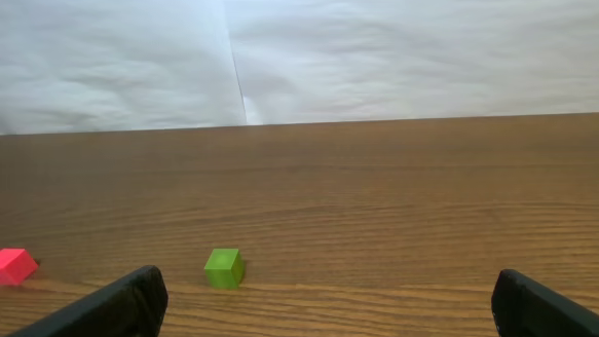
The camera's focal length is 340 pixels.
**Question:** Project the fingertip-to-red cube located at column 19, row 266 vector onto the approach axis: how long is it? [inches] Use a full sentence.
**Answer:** The remaining forward travel before the fingers are even with the red cube located at column 19, row 266 is 5.9 inches.

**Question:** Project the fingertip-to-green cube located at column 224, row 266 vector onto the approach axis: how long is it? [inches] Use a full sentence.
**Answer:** The remaining forward travel before the fingers are even with the green cube located at column 224, row 266 is 5.5 inches.

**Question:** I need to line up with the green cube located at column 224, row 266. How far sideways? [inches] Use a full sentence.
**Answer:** With respect to the gripper tips, the lateral displacement of the green cube located at column 224, row 266 is 4.2 inches left.

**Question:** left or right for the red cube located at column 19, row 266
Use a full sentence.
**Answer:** To reach the red cube located at column 19, row 266, the hand has to go left.

